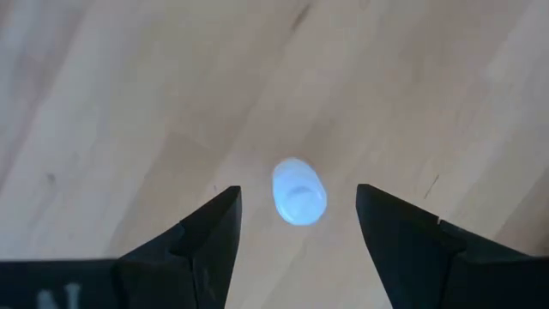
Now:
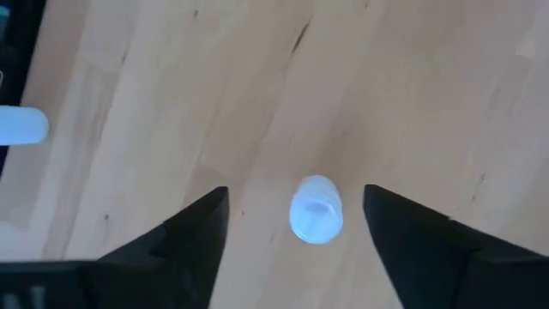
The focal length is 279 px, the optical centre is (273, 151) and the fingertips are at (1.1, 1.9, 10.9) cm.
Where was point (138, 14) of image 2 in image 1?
out of view
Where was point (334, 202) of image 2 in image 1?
[318, 186]
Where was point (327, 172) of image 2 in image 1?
[306, 155]
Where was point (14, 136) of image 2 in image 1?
out of view
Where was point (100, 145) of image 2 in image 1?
[44, 102]
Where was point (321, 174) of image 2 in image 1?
[300, 158]
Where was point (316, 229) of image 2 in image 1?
[303, 212]
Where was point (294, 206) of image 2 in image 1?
[277, 187]
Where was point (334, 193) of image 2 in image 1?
[316, 177]
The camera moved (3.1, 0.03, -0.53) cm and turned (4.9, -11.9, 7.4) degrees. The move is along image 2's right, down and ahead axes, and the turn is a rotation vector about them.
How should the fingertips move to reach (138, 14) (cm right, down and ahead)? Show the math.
Same point in image 1: out of view, so can't triangulate
Depth: about 23.9 cm
Right of the camera: about -11.8 cm
Down from the camera: about -11.9 cm
From the fingertips = (right, down, depth) - fingertips = (-11.8, -11.9, 23.9) - (1.1, 1.9, 10.9) = (-12.9, -13.8, 13.0) cm
Would the fingertips close on that exact spot? no
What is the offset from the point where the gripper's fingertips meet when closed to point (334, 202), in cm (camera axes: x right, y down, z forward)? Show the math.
Same point in image 1: (318, 186)
Lens distortion: small
Corrected for the turn = (318, 186) rotated by (-4.9, 11.9, -7.4) degrees = (388, 203)
Parallax in x = 388 - 334 = 54 px
Pixels from centre = 388 - 273 = 115 px
Depth = (focal length * move right - pixels from centre * move ahead) / parallax = (279 * 3.1 - 115 * (-0.53)) / 54 = (864.9 - (-60.95)) / 54 = 925.85 / 54 = 17.1 cm
Right of the camera = (x - centre x) * depth / focal length = (334 - 273) * 17.1 / 279 = 3.7 cm
Down from the camera = (y - centre y) * depth / focal length = (202 - 151) * 17.1 / 279 = 3.1 cm
From the fingertips = (right, down, depth) - fingertips = (3.7, 3.1, 17.1) - (1.1, 1.9, 10.9) = (2.6, 1.2, 6.2) cm
Would the fingertips close on that exact spot? no
